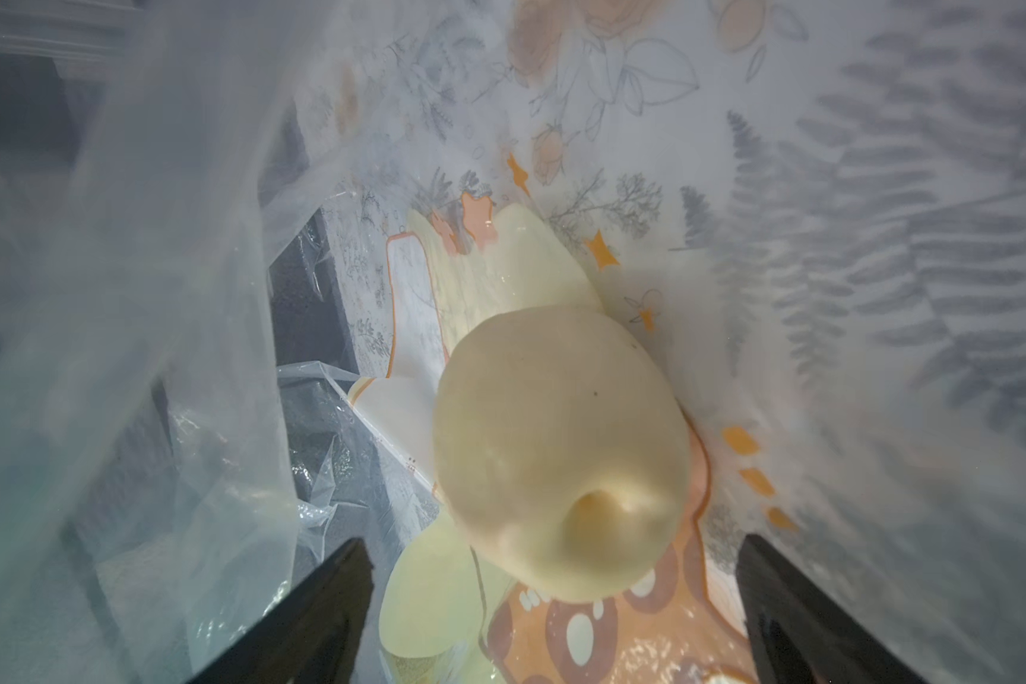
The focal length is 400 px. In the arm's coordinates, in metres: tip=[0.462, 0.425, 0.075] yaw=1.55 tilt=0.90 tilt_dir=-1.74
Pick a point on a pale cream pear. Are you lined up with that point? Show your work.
Pale cream pear: pixel (559, 453)
Where the gripper would land if it went straight down: (623, 506)
Error right in the picture ≈ -0.009 m
Error up in the picture ≈ 0.018 m
Picture right, in the arm's axes = (cos(yaw), sin(yaw)) = (cos(1.55), sin(1.55)) = (0.021, 1.000)
Picture up, in the arm's axes = (-sin(yaw), cos(yaw)) = (-1.000, 0.021)
Move = error right × picture right + error up × picture up = -0.009 × (0.021, 1.000) + 0.018 × (-1.000, 0.021) = (-0.018, -0.009) m
Target = tip + move = (0.462, 0.425) + (-0.018, -0.009) = (0.444, 0.416) m
Distance to move = √((-0.018)² + (-0.009)²) = 0.02012 m
Lined up (within 0.02 m)? 0.02012 ≥ 0.02, so no
